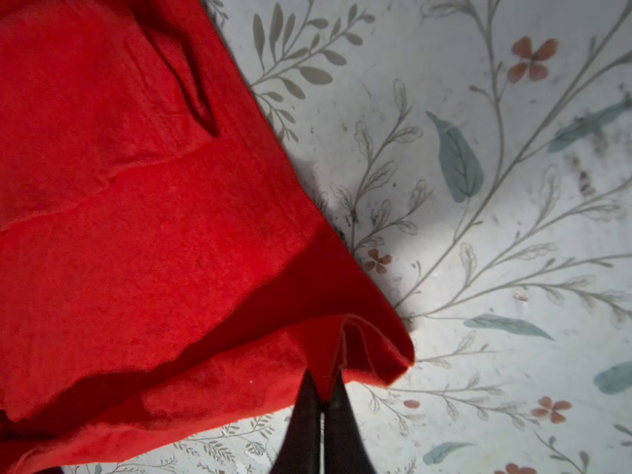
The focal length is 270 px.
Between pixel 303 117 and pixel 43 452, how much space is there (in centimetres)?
36.5

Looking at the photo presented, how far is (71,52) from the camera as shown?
122mm

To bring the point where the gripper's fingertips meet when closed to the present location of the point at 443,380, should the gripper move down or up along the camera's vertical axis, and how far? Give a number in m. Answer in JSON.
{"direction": "down", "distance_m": 0.020}

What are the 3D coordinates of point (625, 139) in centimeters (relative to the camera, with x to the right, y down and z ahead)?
(10.3, -3.0, 8.4)

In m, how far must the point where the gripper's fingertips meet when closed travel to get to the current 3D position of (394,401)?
0.075

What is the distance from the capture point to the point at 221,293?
0.157 meters

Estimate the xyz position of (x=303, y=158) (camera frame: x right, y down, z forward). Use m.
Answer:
(-0.006, -0.033, 0.119)

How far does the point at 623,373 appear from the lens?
0.107m

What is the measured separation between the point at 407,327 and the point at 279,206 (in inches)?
3.28

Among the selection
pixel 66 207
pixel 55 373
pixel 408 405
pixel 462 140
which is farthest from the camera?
pixel 55 373

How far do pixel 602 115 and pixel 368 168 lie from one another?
78 millimetres

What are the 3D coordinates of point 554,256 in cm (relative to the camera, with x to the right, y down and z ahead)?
(9.4, 0.7, 10.1)

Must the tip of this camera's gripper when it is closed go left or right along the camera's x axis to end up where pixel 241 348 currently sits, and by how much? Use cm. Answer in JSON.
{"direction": "left", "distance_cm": 4.6}

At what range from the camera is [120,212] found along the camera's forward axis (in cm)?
16.0

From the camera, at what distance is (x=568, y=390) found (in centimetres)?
11.6

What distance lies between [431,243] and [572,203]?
5.0 cm

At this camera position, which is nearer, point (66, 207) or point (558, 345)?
point (558, 345)

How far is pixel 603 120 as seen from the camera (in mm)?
84

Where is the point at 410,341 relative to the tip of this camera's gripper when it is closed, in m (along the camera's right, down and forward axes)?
(0.044, -0.001, 0.033)

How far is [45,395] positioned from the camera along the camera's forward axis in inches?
10.30

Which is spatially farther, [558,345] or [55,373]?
[55,373]

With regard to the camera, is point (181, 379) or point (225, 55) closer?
point (225, 55)

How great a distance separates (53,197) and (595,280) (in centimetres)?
27.9

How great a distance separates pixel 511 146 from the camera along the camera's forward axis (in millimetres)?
94

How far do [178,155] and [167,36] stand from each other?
45mm

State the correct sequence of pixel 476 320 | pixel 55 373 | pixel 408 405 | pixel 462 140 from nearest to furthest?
pixel 462 140, pixel 476 320, pixel 408 405, pixel 55 373

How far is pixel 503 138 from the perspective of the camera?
0.094 meters
